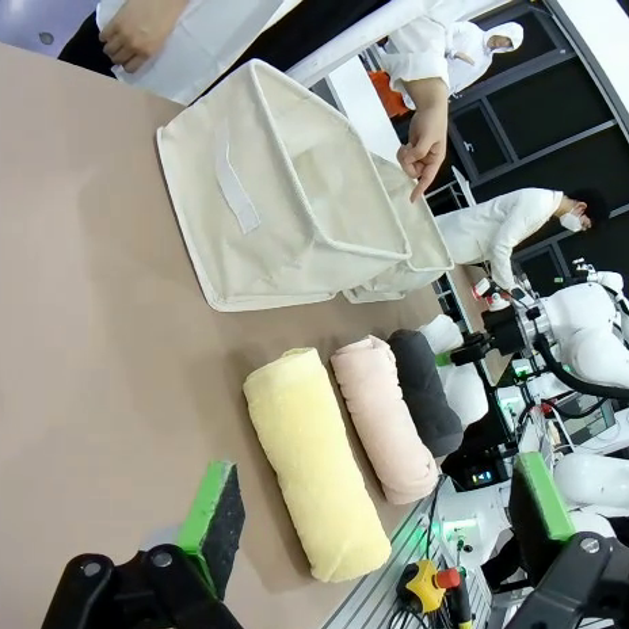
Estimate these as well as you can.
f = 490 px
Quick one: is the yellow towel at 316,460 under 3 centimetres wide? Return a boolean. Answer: False
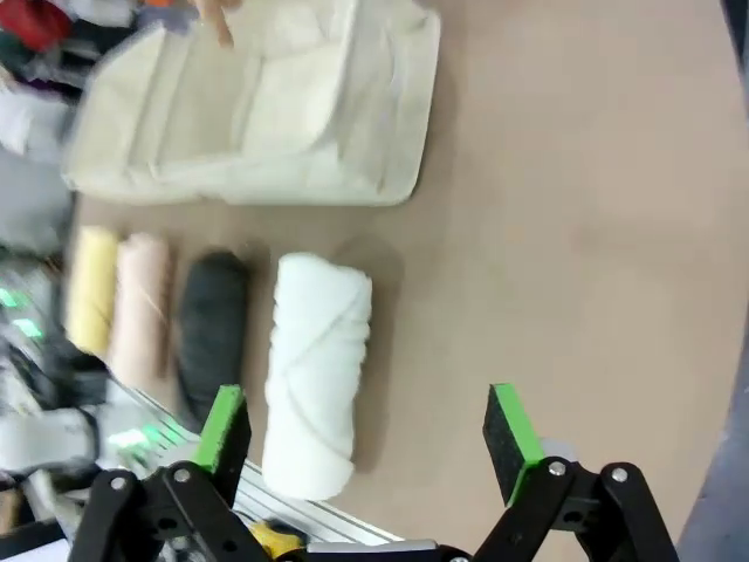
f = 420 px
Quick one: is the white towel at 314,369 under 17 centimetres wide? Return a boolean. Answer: True
